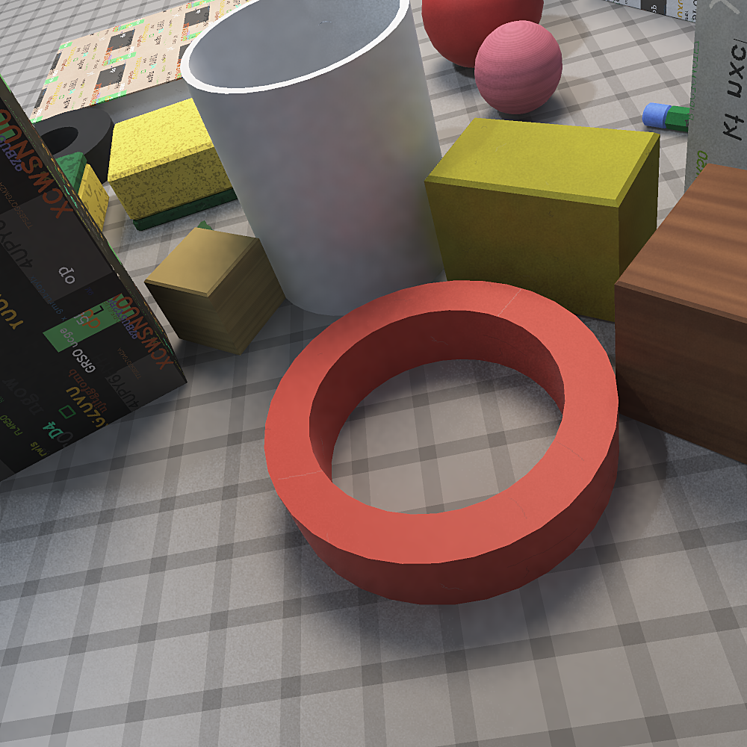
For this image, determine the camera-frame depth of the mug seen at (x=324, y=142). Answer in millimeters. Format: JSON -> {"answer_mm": 235}
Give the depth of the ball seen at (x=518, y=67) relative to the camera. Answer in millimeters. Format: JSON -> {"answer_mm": 325}
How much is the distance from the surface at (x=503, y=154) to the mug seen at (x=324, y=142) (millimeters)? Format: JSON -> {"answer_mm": 59}
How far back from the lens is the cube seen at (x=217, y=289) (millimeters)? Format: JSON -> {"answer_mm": 269}
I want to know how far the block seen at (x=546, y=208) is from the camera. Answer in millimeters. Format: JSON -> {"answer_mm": 231}
